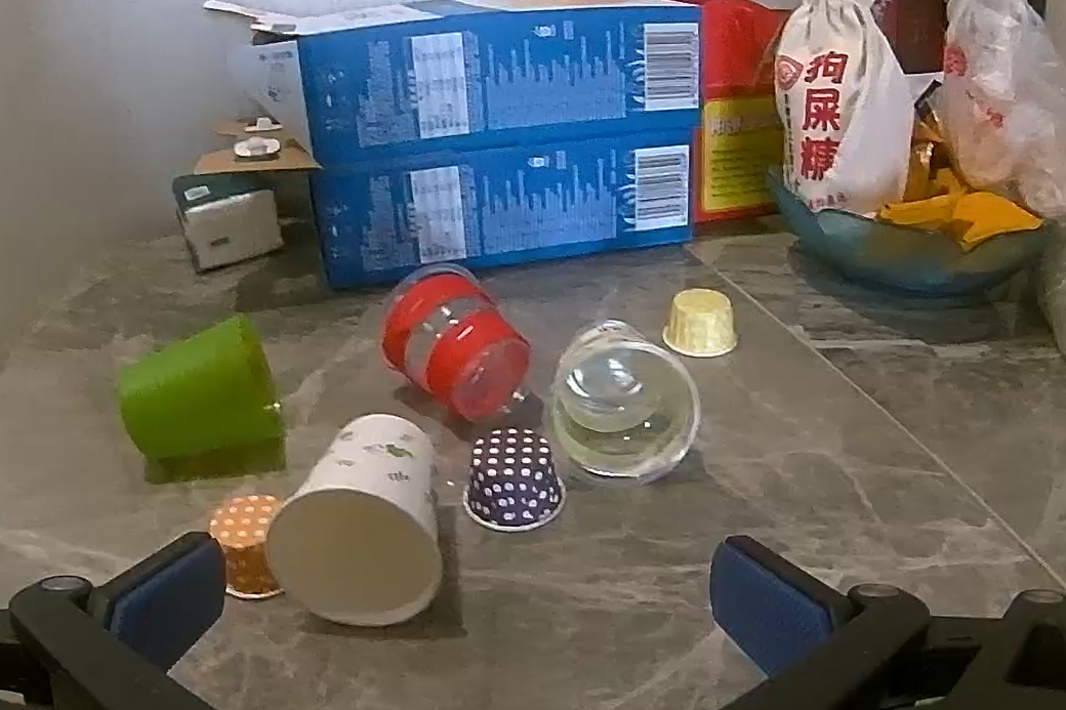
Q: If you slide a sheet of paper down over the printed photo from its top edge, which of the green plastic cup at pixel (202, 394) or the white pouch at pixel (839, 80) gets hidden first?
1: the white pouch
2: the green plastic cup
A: 1
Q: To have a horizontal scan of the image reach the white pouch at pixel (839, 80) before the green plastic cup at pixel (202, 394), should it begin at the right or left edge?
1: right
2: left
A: 1
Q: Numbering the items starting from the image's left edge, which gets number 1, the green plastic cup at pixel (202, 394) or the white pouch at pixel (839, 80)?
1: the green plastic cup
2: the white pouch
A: 1
